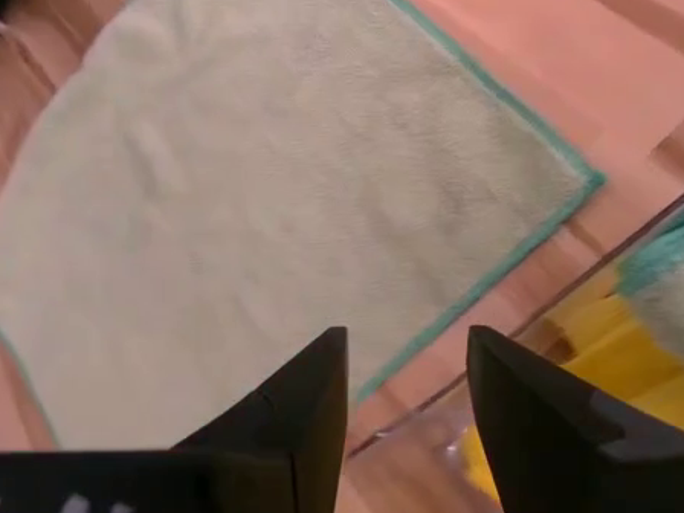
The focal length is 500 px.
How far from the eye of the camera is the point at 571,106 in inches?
9.33

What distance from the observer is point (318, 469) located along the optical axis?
72 mm

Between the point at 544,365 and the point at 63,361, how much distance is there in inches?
15.85

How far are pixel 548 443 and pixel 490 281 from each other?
18.8 cm

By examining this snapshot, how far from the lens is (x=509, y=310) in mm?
242

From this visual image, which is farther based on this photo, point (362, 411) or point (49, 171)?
point (49, 171)

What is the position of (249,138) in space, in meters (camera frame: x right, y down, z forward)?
(-0.060, -0.077, 0.326)

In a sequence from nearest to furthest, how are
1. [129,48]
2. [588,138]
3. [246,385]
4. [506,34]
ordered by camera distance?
[588,138] → [506,34] → [246,385] → [129,48]

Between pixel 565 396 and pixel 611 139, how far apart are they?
19.9 centimetres

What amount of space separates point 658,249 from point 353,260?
0.167 meters

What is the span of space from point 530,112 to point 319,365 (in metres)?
0.211

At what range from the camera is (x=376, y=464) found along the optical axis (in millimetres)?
267

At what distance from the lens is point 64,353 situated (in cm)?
39.1

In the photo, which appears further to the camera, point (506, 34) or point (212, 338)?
point (212, 338)

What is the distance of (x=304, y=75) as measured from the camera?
311mm

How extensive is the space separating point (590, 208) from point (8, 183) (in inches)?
18.39

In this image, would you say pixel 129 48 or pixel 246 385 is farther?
pixel 129 48

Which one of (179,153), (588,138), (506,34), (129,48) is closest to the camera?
(588,138)

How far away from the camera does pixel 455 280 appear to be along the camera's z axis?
25.6cm

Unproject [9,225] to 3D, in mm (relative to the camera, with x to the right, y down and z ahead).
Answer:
(-288, -27, 440)

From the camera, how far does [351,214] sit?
287mm

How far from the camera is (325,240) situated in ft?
0.961

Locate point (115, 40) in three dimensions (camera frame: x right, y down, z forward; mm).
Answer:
(-178, -170, 398)
